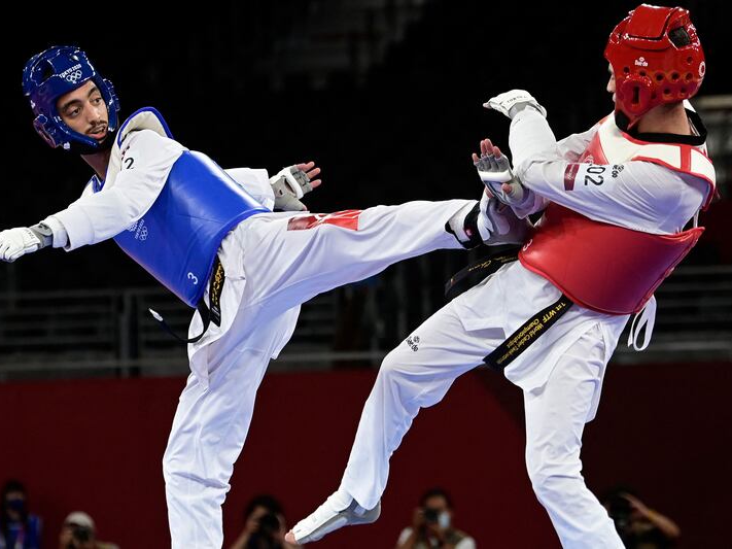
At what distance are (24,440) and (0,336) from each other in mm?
3605

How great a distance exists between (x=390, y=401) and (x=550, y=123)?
1292 cm

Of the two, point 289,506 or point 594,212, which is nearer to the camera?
point 594,212

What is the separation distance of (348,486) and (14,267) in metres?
12.1

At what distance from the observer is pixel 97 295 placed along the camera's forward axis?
17438 millimetres

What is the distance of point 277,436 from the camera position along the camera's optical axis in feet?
56.8

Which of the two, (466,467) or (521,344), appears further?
(466,467)

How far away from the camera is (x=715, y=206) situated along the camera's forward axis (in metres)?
20.6

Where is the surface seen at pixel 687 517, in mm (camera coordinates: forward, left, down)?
(16868, -2140, 1619)

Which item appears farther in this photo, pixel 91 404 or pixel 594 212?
pixel 91 404

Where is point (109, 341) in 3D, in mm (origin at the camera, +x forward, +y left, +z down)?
(18417, 1864, 487)

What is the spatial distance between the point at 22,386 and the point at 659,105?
934 cm

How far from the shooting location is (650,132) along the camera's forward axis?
882 cm

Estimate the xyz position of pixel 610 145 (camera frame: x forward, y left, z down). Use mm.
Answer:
(9000, -867, -457)

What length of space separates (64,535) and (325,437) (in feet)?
7.37

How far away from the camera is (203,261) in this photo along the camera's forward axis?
1004 centimetres

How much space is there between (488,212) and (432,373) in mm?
652

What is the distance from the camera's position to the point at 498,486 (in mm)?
16793

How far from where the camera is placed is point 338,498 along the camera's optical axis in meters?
9.60

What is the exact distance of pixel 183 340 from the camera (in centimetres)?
1039

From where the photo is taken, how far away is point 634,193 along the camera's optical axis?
8595 mm
